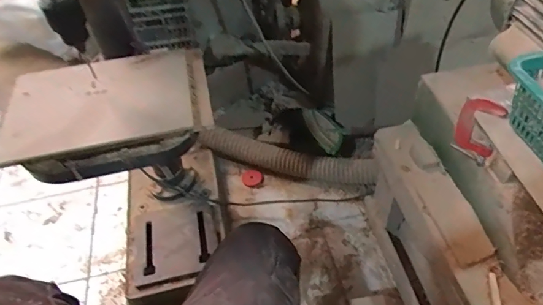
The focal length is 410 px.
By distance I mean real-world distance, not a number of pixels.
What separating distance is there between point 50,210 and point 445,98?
108.0cm

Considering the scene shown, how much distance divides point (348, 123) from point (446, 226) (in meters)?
0.632

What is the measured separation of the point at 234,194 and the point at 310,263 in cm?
31.4

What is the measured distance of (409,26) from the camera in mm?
1151

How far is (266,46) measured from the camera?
47.89 inches

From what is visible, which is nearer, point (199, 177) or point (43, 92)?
point (43, 92)

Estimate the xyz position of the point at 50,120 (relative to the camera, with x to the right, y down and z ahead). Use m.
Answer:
(-0.326, -0.046, 0.619)

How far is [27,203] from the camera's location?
3.917ft

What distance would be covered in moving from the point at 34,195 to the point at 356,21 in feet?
3.493

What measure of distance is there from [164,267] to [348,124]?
0.674 m

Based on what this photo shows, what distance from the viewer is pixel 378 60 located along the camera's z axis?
3.801ft

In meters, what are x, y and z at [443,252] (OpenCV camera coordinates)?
(0.278, 0.162, 0.641)

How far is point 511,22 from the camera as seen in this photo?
2.069ft

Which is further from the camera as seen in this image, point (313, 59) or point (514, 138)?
point (313, 59)

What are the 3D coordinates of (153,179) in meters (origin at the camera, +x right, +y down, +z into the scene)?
(-0.321, 0.075, 1.129)

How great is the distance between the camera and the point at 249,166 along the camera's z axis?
48.10 inches

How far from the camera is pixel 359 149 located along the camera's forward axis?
1261mm

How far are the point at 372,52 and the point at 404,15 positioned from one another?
133 mm

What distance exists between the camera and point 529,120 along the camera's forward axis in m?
0.398

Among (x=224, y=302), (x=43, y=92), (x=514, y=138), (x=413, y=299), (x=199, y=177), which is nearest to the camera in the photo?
(x=514, y=138)

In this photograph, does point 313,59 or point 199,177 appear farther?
point 313,59

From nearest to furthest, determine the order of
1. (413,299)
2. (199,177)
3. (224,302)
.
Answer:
(224,302), (413,299), (199,177)

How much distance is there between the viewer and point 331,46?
3.945 ft
